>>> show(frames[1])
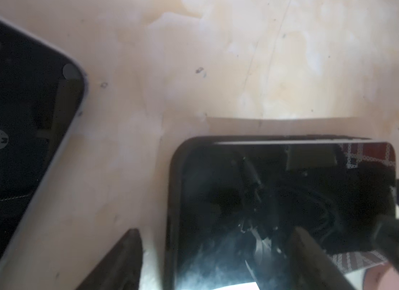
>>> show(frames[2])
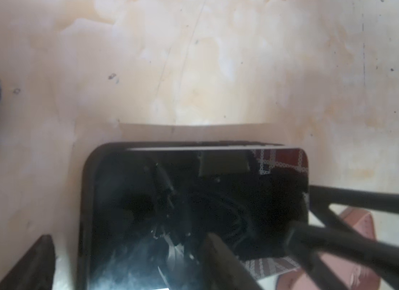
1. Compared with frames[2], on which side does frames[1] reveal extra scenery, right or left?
Left
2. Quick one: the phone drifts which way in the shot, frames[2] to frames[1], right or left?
Right
